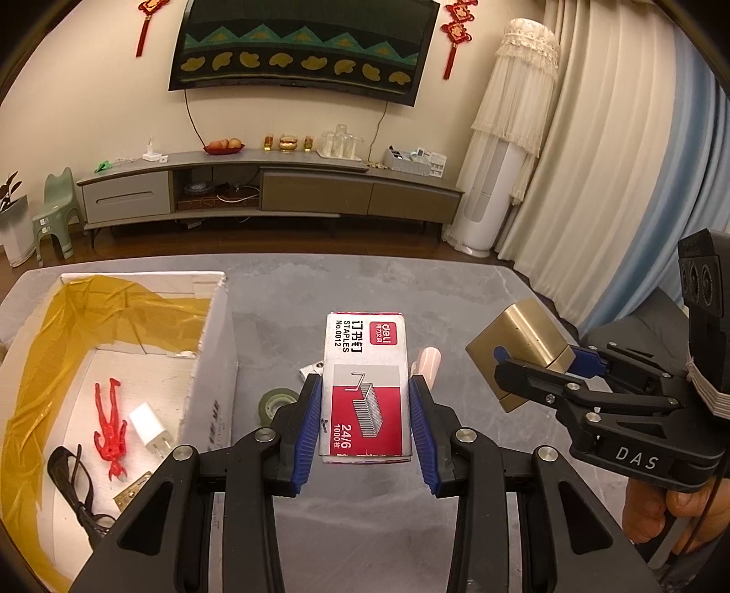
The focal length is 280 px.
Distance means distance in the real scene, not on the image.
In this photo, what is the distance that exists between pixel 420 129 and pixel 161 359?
1.89m

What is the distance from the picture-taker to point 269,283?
42.2 cm

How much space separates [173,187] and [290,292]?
1228 millimetres

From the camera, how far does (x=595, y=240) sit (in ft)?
3.83

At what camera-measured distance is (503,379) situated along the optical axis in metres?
0.14

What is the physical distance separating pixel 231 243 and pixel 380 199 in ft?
2.73

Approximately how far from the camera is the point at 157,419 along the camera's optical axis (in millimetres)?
195

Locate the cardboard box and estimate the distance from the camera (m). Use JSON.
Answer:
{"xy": [213, 346], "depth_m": 0.186}

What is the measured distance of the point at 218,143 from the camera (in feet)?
3.85

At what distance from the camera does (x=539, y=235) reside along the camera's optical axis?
155.2 centimetres

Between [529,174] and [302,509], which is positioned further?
[529,174]

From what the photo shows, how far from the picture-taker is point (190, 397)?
0.429 feet

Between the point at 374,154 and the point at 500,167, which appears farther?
the point at 374,154

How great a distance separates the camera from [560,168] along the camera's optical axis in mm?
1260

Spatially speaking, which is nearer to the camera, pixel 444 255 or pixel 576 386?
pixel 576 386

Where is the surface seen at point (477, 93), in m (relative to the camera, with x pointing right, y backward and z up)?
(0.786, -1.410, 1.510)

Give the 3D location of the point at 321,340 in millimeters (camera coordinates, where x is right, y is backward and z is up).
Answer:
(-55, -355, -40)

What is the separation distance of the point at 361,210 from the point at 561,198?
1.28m
